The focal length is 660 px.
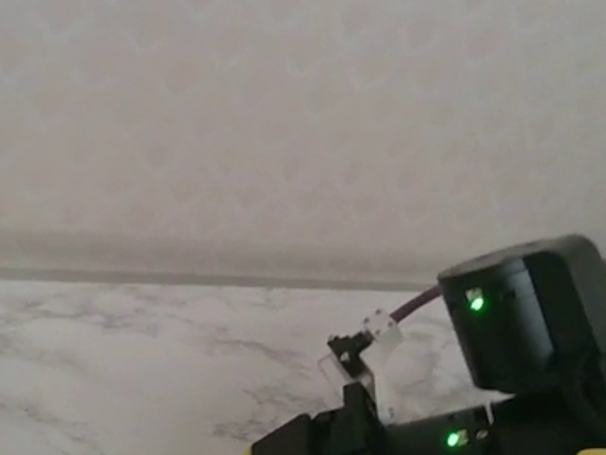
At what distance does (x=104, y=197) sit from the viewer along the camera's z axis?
1.845ft

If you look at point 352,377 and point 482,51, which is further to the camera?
point 482,51

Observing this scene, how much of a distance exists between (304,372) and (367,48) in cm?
27.7

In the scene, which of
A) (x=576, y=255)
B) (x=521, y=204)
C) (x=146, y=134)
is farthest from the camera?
(x=521, y=204)

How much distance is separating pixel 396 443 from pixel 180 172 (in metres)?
0.32

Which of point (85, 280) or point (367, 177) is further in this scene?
point (367, 177)

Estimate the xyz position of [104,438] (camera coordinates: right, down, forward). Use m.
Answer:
(-0.141, 0.150, 0.448)

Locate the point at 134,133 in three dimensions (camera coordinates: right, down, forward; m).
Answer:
(-0.137, -0.077, 0.534)

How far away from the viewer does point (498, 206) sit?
0.75 meters

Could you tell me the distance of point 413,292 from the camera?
74.4 cm

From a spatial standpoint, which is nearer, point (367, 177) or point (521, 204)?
point (367, 177)

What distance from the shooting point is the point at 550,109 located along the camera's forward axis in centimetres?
68.4

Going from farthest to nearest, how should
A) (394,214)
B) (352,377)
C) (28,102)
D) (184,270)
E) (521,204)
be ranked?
(521,204) → (394,214) → (184,270) → (28,102) → (352,377)

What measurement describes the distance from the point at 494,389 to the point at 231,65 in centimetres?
32.5

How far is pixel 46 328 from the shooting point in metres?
0.51

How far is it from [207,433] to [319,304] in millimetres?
213

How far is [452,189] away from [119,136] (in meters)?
0.35

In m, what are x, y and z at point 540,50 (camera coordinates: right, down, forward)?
(0.209, -0.156, 0.631)

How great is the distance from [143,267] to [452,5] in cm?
35.3

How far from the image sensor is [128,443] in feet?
1.48

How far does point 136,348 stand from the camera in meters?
0.53

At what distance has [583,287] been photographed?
0.30 meters

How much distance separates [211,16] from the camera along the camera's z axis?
49.6cm
